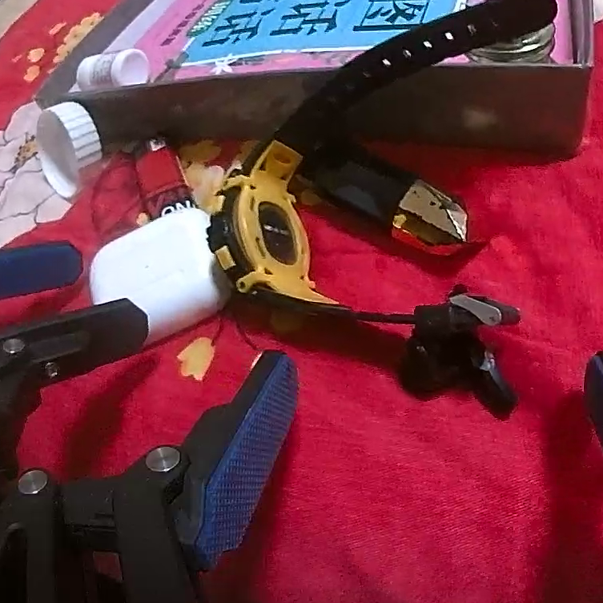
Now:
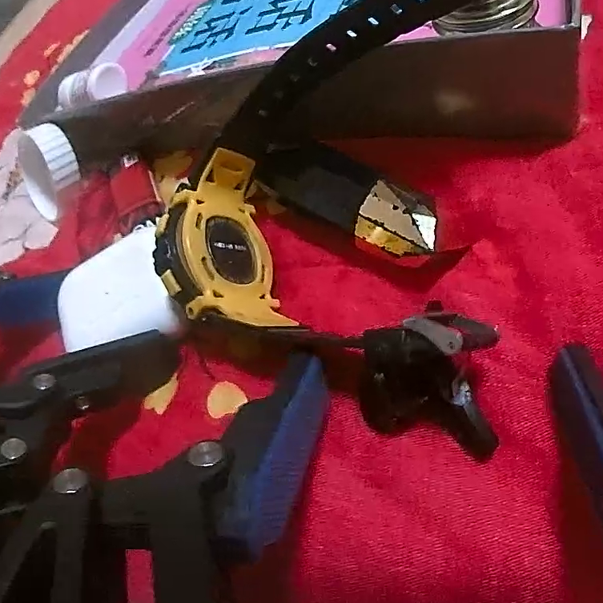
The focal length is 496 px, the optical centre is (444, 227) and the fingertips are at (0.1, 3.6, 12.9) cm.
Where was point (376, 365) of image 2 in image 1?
[419, 338]
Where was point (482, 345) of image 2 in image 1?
[509, 318]
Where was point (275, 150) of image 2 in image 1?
[320, 147]
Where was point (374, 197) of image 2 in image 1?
[413, 194]
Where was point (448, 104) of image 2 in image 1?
[473, 119]
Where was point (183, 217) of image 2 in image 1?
[238, 200]
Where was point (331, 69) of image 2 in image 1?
[381, 82]
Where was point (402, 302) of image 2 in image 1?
[432, 286]
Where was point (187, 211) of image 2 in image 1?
[242, 195]
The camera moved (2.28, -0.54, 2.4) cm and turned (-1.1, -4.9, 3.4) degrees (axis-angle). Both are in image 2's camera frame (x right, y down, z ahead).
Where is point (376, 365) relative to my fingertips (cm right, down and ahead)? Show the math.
In image 1: (419, 338)
Lens distortion: small
Corrected for the turn = (419, 338) rotated by (1.1, 4.9, -3.4) degrees = (468, 328)
Parallax in x = 468 - 376 = 92 px
Pixels from centre = 468 - 444 = 24 px
Depth = (focal length * move right - pixels from centre * move ahead) / parallax = (496 * 2.28 - 24 * 2.4) / 92 = (1130.88 - 57.6) / 92 = 1073.28 / 92 = 11.7 cm
Right of the camera = (x - centre x) * depth / focal length = (376 - 444) * 11.7 / 496 = -1.6 cm
Down from the camera = (y - centre y) * depth / focal length = (365 - 227) * 11.7 / 496 = 3.3 cm
Offset = (right, down, depth) - fingertips = (-1.6, 3.3, 11.7) - (0.1, 3.6, 12.9) = (-1.7, -0.3, -1.2) cm
Between the fingers? yes
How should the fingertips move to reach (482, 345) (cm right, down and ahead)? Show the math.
In image 1: (509, 318)
Lens distortion: small
Corrected for the turn = (509, 318) rotated by (1.1, 4.9, -3.4) degrees = (558, 304)
Parallax in x = 558 - 482 = 76 px
Pixels from centre = 558 - 444 = 114 px
Depth = (focal length * move right - pixels from centre * move ahead) / parallax = (496 * 2.28 - 114 * 2.4) / 76 = (1130.88 - 273.6) / 76 = 857.28 / 76 = 11.3 cm
Right of the camera = (x - centre x) * depth / focal length = (482 - 444) * 11.3 / 496 = 0.9 cm
Down from the camera = (y - centre y) * depth / focal length = (345 - 227) * 11.3 / 496 = 2.7 cm
Offset = (right, down, depth) - fingertips = (0.9, 2.7, 11.3) - (0.1, 3.6, 12.9) = (0.8, -0.9, -1.6) cm
Between the fingers? maybe
